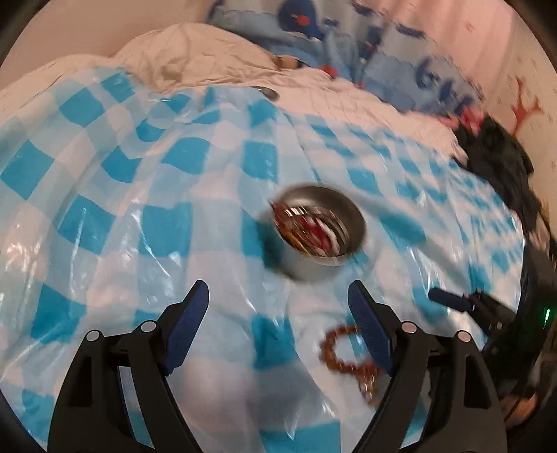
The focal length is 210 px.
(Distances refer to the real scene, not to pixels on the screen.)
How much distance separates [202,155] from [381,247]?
0.247 metres

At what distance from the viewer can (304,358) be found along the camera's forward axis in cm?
15.0

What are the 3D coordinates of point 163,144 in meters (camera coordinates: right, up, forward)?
(-0.165, 0.119, 0.263)

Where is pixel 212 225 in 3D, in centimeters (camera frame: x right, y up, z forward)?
(-5.9, 0.1, 19.0)

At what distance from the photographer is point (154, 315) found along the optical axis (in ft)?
0.498

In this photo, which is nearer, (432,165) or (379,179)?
(379,179)

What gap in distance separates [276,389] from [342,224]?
179 millimetres

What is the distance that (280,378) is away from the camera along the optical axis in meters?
0.130

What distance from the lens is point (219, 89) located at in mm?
338

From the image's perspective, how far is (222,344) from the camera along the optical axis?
5.71 inches

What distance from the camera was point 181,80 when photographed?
0.502 metres

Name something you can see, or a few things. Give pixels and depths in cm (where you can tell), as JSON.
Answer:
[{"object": "blue-and-white checked plastic sheet", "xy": [139, 195], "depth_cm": 18.6}, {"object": "round metal tin", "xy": [322, 232], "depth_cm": 22.7}, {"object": "white duvet", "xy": [195, 52], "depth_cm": 51.7}, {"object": "brown beaded bracelet", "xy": [343, 352]}]

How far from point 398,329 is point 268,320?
0.121 m

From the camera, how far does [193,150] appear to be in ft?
0.794

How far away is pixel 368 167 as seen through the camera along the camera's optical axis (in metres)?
0.348

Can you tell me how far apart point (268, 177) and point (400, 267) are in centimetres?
19.8

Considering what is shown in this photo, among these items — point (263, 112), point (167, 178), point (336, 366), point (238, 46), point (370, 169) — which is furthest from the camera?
point (238, 46)

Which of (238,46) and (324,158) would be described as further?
(238,46)
